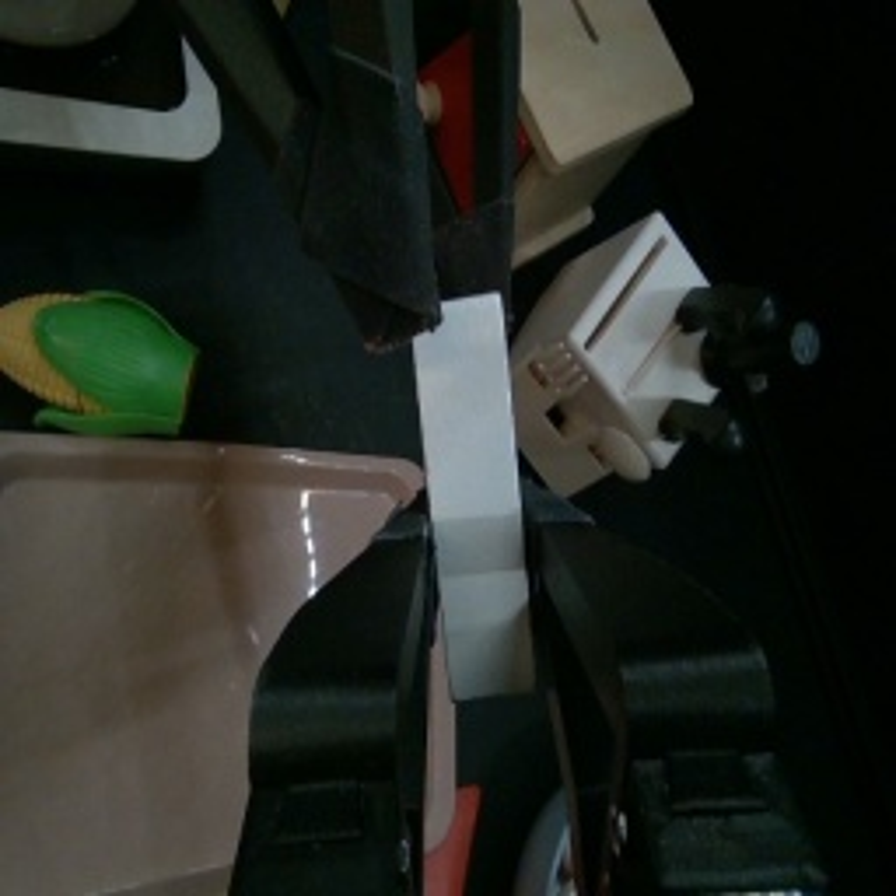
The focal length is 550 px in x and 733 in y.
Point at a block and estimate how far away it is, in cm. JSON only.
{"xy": [474, 474], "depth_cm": 11.8}
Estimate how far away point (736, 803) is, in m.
0.068
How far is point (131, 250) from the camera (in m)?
0.274
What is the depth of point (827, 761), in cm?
45.1
